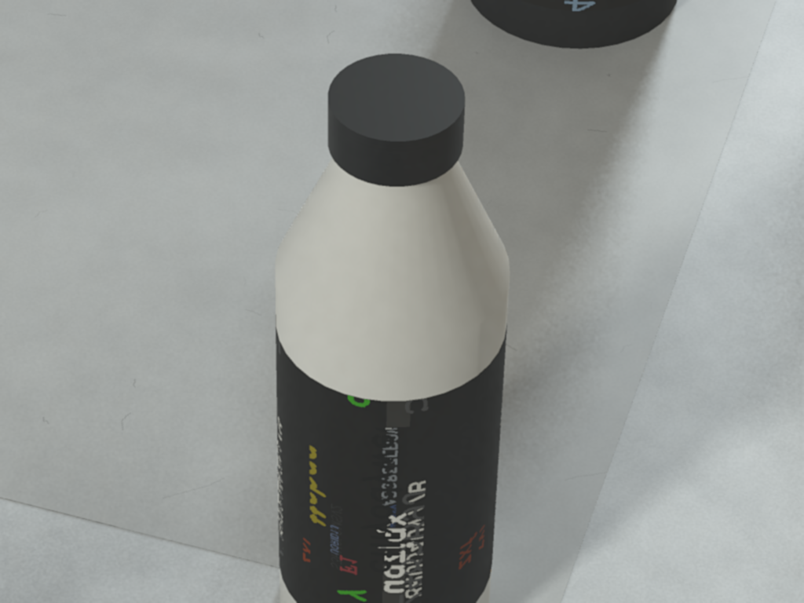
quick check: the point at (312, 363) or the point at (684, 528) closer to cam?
In the depth comparison of the point at (312, 363) and the point at (684, 528), the closer one is the point at (312, 363).

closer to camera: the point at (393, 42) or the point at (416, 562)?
Of the two, the point at (393, 42) and the point at (416, 562), the one nearest the camera is the point at (416, 562).

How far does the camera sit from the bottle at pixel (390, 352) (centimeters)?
The camera sees the bottle at pixel (390, 352) at a depth of 64.7 centimeters.

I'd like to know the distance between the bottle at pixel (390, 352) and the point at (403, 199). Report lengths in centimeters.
A string stretched from the bottle at pixel (390, 352) to the point at (403, 199) would measure 3.6 centimeters.

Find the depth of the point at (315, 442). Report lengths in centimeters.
The z-distance from the camera to the point at (315, 442) is 67.6 centimeters.

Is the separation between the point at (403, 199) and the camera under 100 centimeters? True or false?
true

